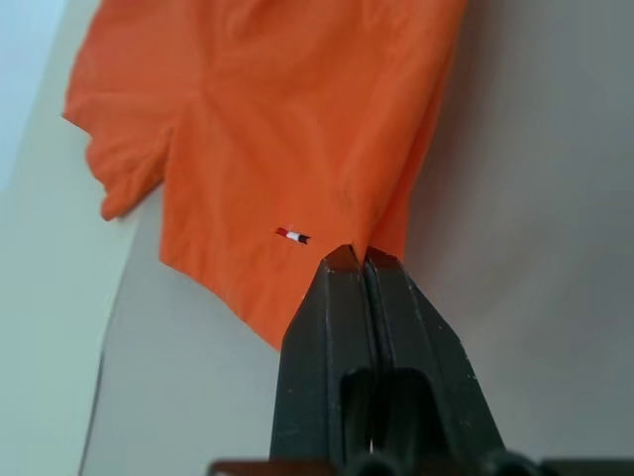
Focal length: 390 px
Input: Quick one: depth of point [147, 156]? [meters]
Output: 0.313
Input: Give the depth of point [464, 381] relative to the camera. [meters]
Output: 0.060
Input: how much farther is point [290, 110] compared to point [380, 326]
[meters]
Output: 0.165
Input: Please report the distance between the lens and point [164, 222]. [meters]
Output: 0.272
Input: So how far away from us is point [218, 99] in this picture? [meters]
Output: 0.268
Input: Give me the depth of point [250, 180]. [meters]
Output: 0.233
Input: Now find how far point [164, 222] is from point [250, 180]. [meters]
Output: 0.080
